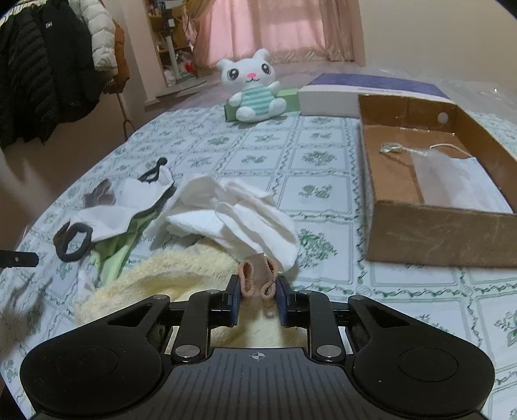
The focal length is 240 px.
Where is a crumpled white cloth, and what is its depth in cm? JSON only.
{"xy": [239, 213], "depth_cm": 20.4}
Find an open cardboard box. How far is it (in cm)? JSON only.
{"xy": [436, 233], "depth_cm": 15.1}
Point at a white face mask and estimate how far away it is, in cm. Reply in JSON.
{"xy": [459, 181], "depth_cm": 20.4}
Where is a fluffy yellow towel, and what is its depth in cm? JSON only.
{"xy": [168, 275], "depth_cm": 17.5}
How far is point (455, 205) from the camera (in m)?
0.197
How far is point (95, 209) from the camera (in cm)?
25.2
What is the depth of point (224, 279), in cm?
18.8
